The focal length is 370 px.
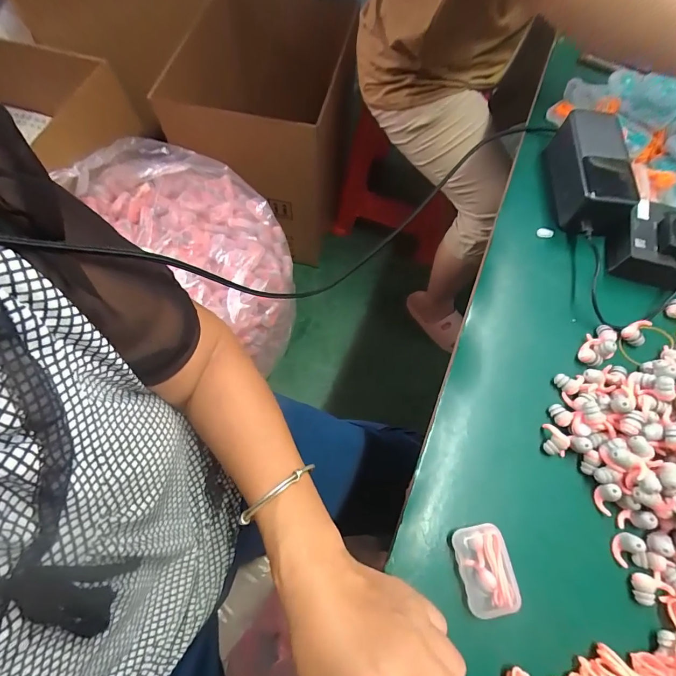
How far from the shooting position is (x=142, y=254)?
0.229m

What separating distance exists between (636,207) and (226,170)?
0.730 metres

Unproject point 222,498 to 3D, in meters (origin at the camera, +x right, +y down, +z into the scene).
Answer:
(-0.108, 0.149, 0.346)

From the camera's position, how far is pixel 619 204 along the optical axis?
1.145ft

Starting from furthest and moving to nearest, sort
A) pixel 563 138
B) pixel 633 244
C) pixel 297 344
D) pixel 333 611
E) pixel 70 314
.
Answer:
1. pixel 297 344
2. pixel 563 138
3. pixel 633 244
4. pixel 333 611
5. pixel 70 314

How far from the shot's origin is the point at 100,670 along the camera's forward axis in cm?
25.7

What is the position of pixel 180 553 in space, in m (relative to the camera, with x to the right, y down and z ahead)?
(-0.129, 0.177, 0.305)

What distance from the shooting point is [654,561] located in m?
0.271

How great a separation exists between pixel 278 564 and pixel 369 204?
99.0 cm

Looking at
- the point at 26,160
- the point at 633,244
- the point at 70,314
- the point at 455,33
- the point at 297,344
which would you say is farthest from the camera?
the point at 297,344

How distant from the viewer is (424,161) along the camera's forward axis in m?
0.733

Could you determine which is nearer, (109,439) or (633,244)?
(109,439)

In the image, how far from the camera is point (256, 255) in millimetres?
740

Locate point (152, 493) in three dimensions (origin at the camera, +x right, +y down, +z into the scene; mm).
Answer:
(-131, 110, 263)

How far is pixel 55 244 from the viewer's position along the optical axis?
0.186 metres

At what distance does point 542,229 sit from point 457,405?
214 millimetres

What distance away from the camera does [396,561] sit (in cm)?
27.6

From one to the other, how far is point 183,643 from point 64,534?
195 millimetres

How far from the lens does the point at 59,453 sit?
200 mm

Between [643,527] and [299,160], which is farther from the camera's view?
[299,160]

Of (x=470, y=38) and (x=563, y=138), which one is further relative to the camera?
(x=470, y=38)

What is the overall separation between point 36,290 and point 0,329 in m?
0.023

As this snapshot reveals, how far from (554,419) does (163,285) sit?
0.328 meters
